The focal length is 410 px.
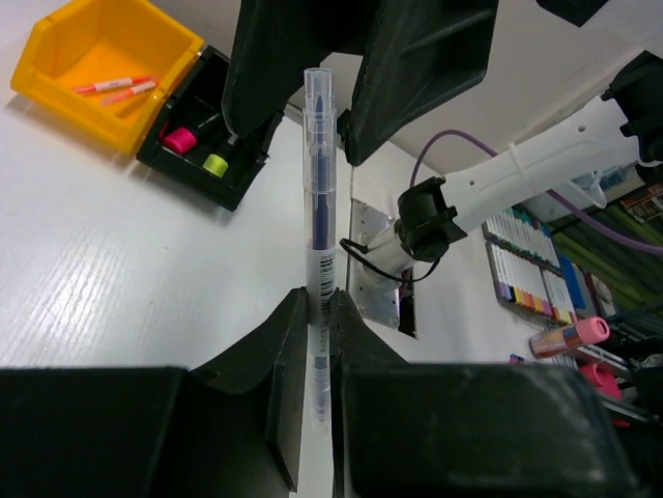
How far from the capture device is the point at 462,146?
0.826m

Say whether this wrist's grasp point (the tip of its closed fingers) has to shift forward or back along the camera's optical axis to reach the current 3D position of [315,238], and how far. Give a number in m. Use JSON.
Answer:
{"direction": "back", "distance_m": 0.025}

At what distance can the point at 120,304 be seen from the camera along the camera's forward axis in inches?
15.07

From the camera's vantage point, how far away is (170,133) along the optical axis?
1.628ft

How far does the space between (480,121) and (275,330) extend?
0.772m

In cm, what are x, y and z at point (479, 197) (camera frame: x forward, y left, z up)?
(46.3, -16.4, 5.9)

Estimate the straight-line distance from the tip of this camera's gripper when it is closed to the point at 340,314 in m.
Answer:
0.035

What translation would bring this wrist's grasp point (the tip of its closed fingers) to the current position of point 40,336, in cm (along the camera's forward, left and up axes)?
(18.5, 23.8, -5.4)

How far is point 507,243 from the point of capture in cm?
86.0

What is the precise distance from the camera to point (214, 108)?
0.565 meters

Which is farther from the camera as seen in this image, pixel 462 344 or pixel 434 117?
pixel 434 117

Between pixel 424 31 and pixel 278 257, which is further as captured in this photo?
pixel 278 257

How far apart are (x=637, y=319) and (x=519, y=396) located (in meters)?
3.385

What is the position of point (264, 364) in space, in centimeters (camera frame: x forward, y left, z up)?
(8.1, 1.4, -2.3)

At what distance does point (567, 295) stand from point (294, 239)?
692 millimetres

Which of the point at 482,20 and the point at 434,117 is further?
the point at 434,117

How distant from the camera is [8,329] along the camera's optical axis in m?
0.325

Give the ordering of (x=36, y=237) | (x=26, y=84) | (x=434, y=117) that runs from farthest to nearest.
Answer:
(x=434, y=117)
(x=26, y=84)
(x=36, y=237)

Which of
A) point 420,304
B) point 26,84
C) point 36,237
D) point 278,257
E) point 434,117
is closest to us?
point 36,237

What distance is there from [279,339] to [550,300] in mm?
898

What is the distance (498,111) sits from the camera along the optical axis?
74.6cm

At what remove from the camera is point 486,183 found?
459mm

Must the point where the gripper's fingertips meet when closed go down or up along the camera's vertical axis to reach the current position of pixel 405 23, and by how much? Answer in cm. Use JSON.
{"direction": "up", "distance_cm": 8.4}

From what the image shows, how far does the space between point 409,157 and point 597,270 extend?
3.058m

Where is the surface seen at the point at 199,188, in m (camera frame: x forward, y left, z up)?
(0.460, 0.154, 0.069)

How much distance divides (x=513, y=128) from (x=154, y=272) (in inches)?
26.97

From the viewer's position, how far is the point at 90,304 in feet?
1.205
